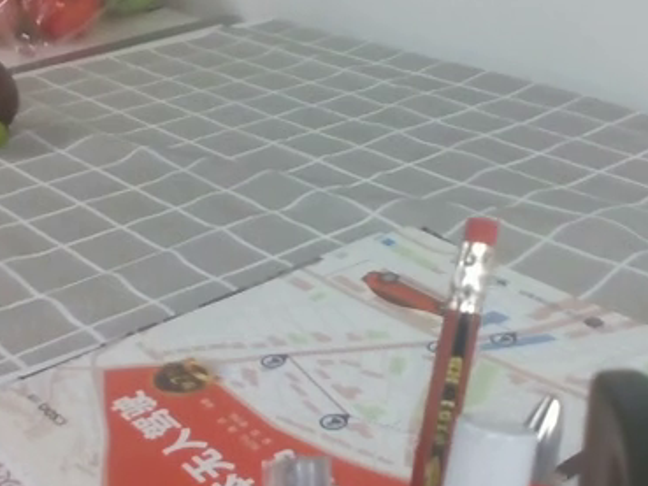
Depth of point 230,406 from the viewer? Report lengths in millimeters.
Approximately 420 mm.
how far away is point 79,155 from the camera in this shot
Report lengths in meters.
Approximately 0.757 m.
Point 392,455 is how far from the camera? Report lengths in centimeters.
Approximately 39.1 cm.
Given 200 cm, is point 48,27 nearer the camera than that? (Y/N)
Y.
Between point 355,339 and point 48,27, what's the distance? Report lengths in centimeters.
Approximately 74.9 cm.
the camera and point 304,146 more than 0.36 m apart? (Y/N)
Y.
